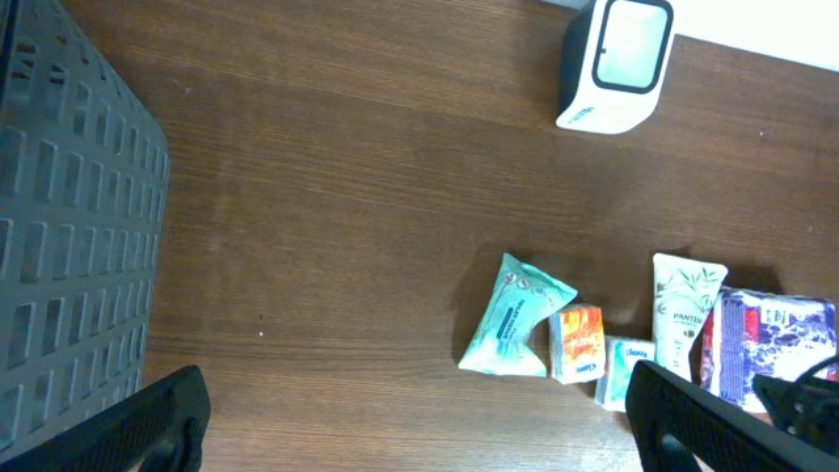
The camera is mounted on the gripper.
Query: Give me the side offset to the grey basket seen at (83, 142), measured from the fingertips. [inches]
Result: 7.0 inches left
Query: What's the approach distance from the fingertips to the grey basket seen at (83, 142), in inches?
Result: about 5.8 inches
